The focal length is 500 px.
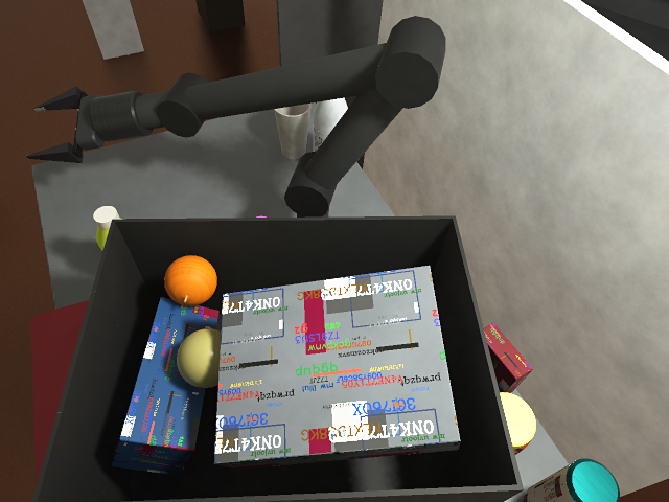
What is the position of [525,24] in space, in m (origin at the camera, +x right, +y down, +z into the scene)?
(0.263, -0.312, 0.682)

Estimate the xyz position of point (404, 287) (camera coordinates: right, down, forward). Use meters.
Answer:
(0.067, 0.035, 0.478)

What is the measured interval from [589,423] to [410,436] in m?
0.57

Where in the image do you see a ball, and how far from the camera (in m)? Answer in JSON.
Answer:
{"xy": [200, 358], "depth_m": 0.495}

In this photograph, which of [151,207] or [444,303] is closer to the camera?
[444,303]

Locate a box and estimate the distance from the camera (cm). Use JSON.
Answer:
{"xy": [333, 372], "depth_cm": 45.2}

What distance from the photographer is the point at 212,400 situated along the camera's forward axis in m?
0.67

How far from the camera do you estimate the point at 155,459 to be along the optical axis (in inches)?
19.59

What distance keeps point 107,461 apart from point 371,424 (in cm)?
30.8

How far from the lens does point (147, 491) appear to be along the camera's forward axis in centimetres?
59.8

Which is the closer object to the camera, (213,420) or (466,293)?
(466,293)

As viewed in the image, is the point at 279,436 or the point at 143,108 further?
the point at 143,108

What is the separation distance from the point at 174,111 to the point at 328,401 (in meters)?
0.49

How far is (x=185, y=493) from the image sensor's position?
0.60 metres

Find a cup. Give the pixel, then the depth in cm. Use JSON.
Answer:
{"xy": [293, 129], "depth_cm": 88.4}

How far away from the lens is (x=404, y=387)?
43.4cm

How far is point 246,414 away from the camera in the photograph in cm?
44.9

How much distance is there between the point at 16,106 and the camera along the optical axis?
211.1 cm

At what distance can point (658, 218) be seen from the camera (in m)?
0.59

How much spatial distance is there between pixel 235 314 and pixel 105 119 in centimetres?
41.8
